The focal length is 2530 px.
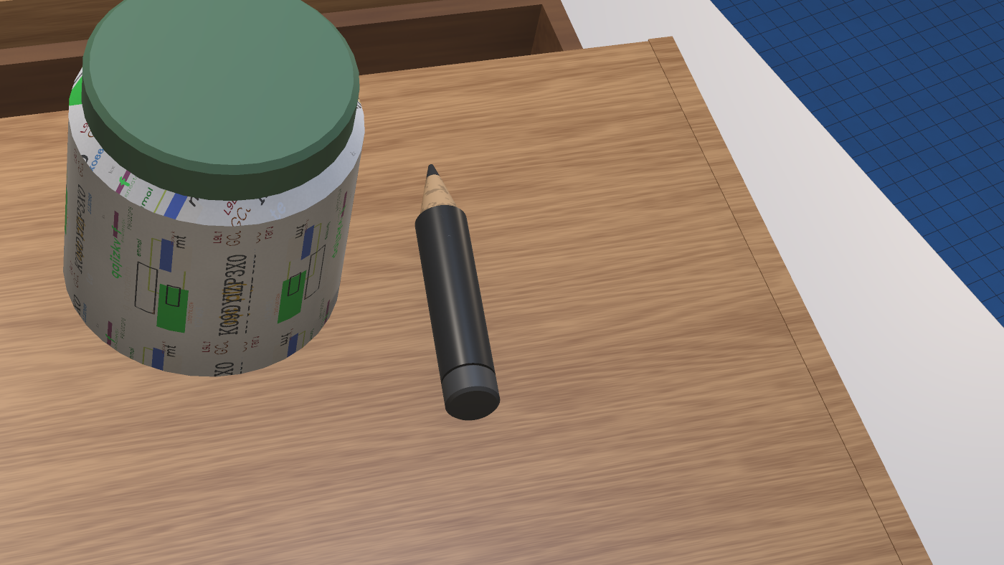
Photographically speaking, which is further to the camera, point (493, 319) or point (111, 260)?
point (493, 319)

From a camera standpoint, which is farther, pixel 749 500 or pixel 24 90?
pixel 24 90

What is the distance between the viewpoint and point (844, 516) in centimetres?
79.0

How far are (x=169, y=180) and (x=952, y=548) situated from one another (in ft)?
2.392

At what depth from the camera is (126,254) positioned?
0.745 m

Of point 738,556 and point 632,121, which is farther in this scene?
point 632,121

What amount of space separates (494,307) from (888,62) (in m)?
1.728

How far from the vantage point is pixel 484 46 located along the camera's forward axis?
0.983 m

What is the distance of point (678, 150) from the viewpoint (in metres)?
0.883

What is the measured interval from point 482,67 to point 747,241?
0.115m

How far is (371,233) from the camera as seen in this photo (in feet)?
2.743

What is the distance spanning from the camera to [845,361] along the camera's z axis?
4.655ft

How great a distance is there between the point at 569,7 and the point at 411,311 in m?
0.779

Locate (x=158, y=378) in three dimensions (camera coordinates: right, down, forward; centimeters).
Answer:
(-10.6, 3.0, 78.4)

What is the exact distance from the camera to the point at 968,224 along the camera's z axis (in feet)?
7.760

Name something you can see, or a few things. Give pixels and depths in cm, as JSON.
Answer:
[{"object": "jar", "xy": [211, 181], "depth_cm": 71.7}]

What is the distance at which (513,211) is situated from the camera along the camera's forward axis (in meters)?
0.852

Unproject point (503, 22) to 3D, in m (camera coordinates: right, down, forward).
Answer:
(0.001, -0.100, 0.975)
